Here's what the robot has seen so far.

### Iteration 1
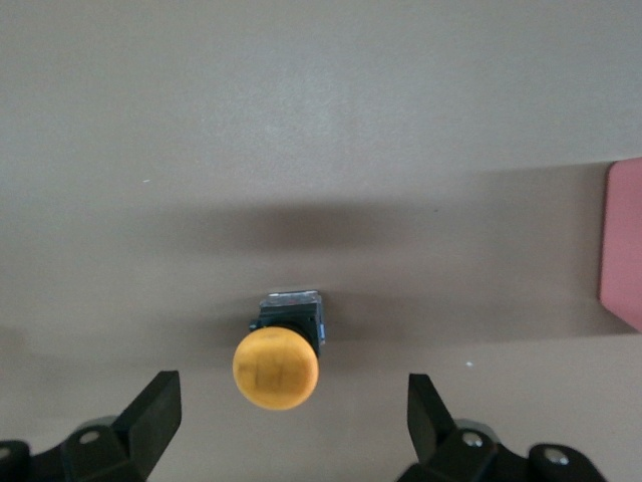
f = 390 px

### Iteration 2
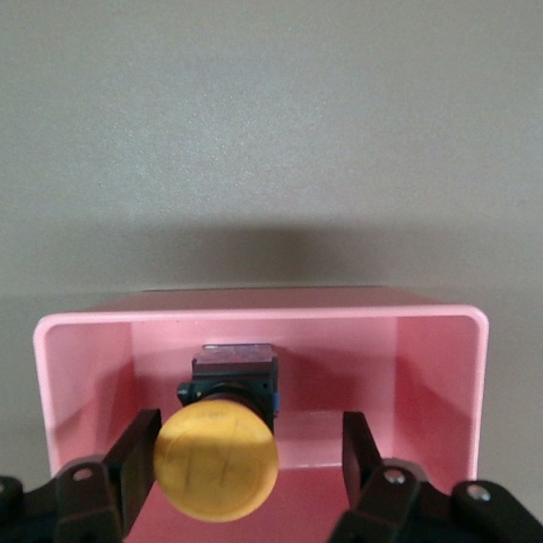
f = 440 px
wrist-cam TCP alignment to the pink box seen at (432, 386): right: 3 inches, up: 0 inches
